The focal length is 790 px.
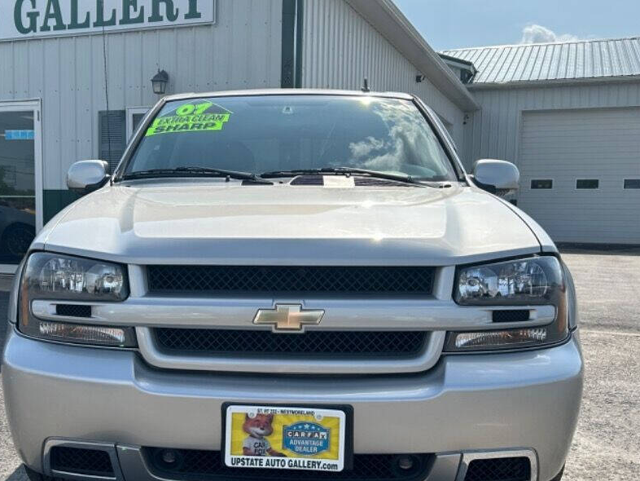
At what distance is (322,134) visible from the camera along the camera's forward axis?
3.76m

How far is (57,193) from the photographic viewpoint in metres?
9.84

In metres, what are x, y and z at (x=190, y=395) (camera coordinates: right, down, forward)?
(-0.37, 0.44, 2.18)

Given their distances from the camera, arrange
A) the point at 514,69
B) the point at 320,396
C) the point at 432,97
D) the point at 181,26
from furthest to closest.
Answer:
the point at 514,69 → the point at 432,97 → the point at 181,26 → the point at 320,396

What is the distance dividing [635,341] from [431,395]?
482cm

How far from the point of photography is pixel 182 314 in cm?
227

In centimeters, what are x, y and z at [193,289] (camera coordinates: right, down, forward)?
(-38, 15, 235)

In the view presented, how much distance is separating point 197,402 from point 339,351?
442 millimetres

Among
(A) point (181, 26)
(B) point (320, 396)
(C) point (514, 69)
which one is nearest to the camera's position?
(B) point (320, 396)

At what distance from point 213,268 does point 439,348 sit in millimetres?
704

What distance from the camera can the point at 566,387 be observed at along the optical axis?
91.5 inches

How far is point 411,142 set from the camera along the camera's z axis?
3764 millimetres

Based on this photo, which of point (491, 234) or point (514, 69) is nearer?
point (491, 234)

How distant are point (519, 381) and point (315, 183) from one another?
1.32 meters

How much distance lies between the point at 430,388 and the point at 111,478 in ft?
3.22

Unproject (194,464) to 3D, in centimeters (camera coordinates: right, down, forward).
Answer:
(-37, 67, 229)

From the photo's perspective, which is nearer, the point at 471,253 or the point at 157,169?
the point at 471,253

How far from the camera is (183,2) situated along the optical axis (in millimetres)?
9315

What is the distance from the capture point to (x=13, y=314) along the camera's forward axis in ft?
8.19

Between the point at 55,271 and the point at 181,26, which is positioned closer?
the point at 55,271

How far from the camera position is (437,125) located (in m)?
3.95

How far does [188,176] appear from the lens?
3.45 metres

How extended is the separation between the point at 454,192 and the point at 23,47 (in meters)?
8.40
